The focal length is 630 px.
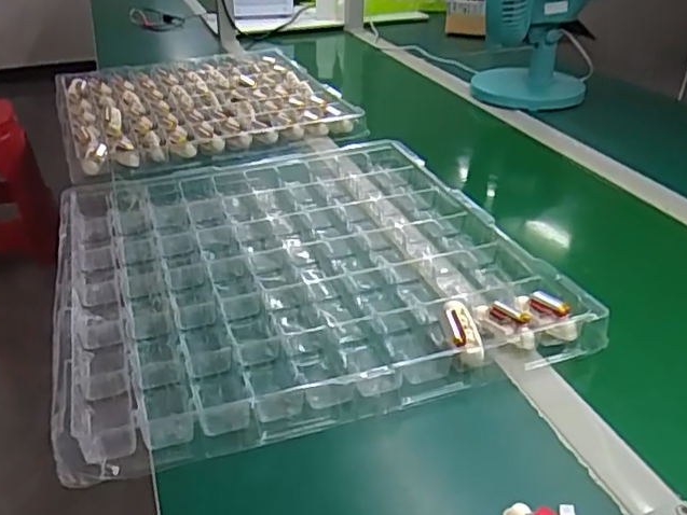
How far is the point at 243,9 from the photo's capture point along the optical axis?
1755 mm

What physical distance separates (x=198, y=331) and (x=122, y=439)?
15.7cm

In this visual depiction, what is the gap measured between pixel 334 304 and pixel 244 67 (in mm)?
779

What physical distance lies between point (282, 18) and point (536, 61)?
31.44 inches

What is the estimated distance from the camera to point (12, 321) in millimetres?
1817

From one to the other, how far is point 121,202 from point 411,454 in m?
0.516

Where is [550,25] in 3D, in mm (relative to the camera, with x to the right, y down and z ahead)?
(360, -405, 1126)

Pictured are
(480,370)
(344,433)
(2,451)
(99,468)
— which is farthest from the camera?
(2,451)

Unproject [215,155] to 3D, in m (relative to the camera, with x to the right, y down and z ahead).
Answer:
(-0.195, -0.155, 0.957)

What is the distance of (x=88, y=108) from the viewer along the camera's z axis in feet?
3.733

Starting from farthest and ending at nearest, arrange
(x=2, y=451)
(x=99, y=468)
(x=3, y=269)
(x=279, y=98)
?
(x=3, y=269), (x=2, y=451), (x=279, y=98), (x=99, y=468)

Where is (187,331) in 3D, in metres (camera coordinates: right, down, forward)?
(-0.151, 0.071, 0.604)

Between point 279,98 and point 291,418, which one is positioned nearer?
point 291,418

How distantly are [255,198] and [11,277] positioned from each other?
1.508m

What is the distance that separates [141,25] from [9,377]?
3.463ft

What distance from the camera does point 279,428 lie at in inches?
19.18

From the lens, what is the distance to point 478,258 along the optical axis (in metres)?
0.680

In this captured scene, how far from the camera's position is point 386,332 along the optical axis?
582mm

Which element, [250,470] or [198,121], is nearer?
[250,470]

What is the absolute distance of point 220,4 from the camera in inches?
66.24

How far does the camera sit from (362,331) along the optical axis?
0.592 m

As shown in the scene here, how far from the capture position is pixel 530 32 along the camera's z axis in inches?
45.10

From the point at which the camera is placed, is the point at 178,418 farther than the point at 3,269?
No
